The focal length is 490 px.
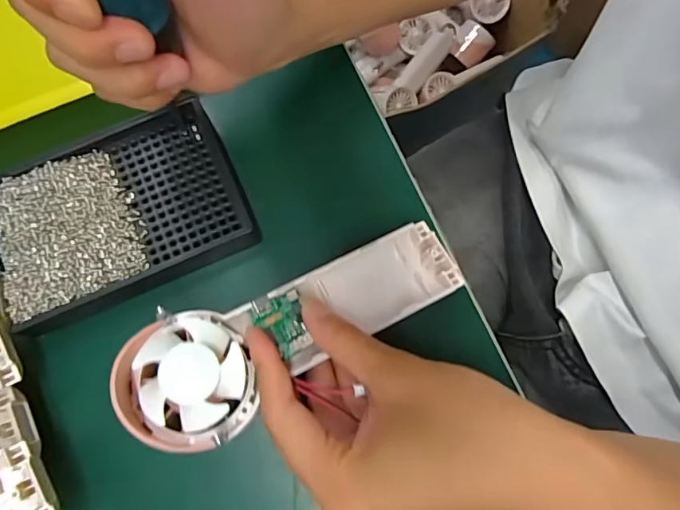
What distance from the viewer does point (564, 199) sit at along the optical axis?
372 millimetres

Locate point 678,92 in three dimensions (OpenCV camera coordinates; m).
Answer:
(0.188, -0.091, 0.289)

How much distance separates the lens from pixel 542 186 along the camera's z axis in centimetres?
38.3

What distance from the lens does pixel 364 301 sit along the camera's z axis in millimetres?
263

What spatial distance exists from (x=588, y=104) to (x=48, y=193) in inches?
12.87

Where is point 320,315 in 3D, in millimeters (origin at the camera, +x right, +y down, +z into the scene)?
(-10, 29, 235)

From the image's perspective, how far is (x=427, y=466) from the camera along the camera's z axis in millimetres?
187

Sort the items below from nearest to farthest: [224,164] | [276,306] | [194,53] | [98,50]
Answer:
[98,50], [194,53], [276,306], [224,164]

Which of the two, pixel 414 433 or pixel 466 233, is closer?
pixel 414 433

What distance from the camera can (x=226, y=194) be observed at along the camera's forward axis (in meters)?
0.272

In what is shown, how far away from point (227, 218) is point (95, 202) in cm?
7.4

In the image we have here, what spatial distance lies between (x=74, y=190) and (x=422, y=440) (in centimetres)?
22.0

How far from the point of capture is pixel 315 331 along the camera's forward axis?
23.3 centimetres

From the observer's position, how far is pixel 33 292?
244mm

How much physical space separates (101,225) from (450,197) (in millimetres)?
261

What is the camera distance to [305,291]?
248mm

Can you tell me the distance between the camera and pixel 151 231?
0.264 metres

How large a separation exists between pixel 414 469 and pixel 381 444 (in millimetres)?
15

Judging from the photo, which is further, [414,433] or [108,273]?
[108,273]

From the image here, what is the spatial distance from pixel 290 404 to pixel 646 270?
253 millimetres

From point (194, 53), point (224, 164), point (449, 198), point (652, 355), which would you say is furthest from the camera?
point (449, 198)

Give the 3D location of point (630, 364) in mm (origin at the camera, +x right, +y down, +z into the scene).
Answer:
(197, 75, 350)
